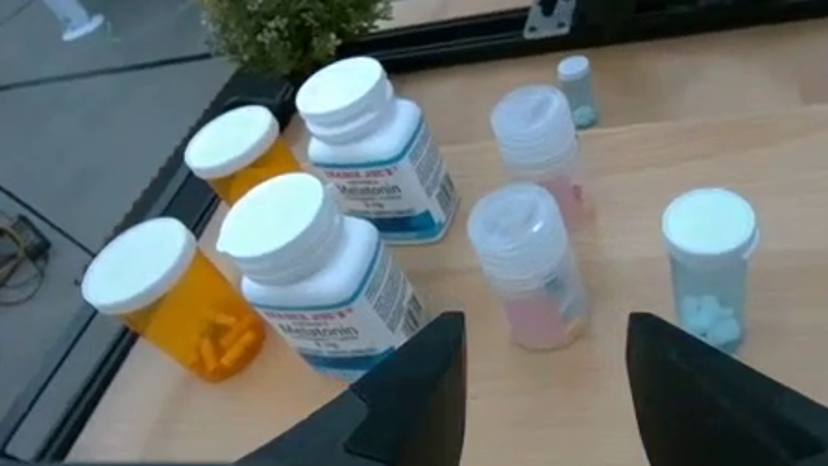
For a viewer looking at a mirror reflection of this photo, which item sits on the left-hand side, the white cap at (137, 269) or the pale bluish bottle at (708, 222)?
the pale bluish bottle
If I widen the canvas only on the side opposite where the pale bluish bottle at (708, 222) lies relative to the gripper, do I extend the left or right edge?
left
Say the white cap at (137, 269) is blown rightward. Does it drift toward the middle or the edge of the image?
the middle
